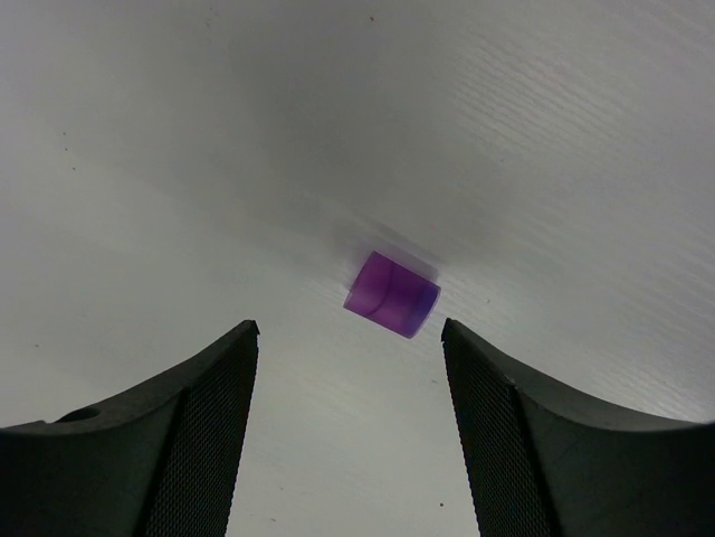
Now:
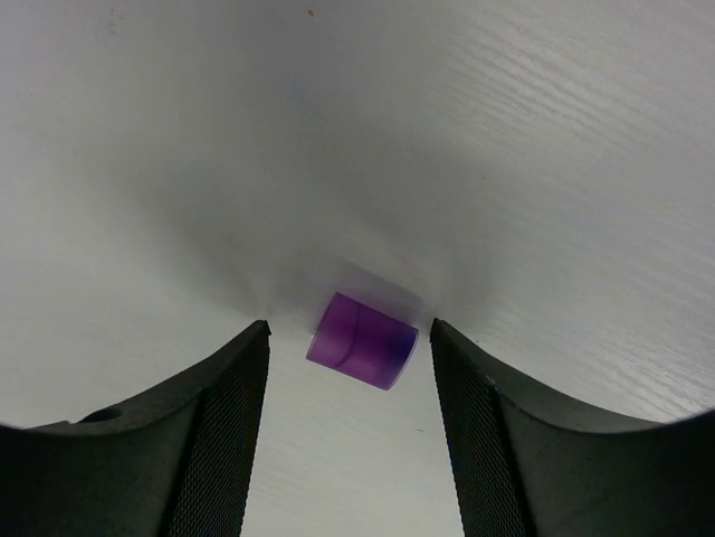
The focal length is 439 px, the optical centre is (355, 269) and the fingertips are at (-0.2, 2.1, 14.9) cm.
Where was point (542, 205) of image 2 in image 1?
[550, 185]
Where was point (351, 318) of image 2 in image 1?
[385, 274]
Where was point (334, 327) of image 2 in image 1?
[369, 281]
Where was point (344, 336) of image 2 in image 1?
[378, 289]
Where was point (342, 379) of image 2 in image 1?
[373, 326]
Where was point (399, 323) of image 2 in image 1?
[424, 281]
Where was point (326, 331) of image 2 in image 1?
[362, 285]
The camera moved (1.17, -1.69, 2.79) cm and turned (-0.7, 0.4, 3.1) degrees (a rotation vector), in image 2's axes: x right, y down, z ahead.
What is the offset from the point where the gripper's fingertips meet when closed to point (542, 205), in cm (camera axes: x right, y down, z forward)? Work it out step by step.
Match in image 1: (550, 185)
Lens distortion: small
Without the rotation = (550, 185) rotated by (0.7, -0.4, -3.1) degrees = (542, 169)
Shift in y = 169 - 205 = -36 px
Pixels from centre = 169 - 269 = -100 px
Depth = (focal length * move down - pixels from centre * move ahead) / shift = (439 * (-1.69) - (-100) * 2.79) / (-36) = (-741.91 - (-279)) / (-36) = -462.91 / (-36) = 12.9 cm
Right of the camera = (x - centre x) * depth / focal length = (542 - 355) * 12.9 / 439 = 5.5 cm
Down from the camera = (y - centre y) * depth / focal length = (205 - 269) * 12.9 / 439 = -1.9 cm
Offset = (right, down, depth) - fingertips = (5.5, -1.9, 12.9) - (-0.2, 2.1, 14.9) = (5.7, -4.0, -2.0) cm
Between the fingers? no
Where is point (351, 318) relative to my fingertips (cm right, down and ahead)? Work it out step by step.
Match in image 1: (385, 274)
Lens distortion: small
Without the rotation = (385, 274) rotated by (0.7, -0.4, -3.1) degrees = (382, 267)
Shift in y = 267 - 318 = -51 px
Pixels from centre = 267 - 269 = -2 px
Depth = (focal length * move down - pixels from centre * move ahead) / shift = (439 * (-1.69) - (-2) * 2.79) / (-51) = (-741.91 - (-5.58)) / (-51) = -736.33 / (-51) = 14.4 cm
Right of the camera = (x - centre x) * depth / focal length = (351 - 355) * 14.4 / 439 = -0.1 cm
Down from the camera = (y - centre y) * depth / focal length = (318 - 269) * 14.4 / 439 = 1.6 cm
Offset = (right, down, depth) - fingertips = (-0.1, 1.6, 14.4) - (-0.2, 2.1, 14.9) = (0.1, -0.5, -0.5) cm
Between the fingers? yes
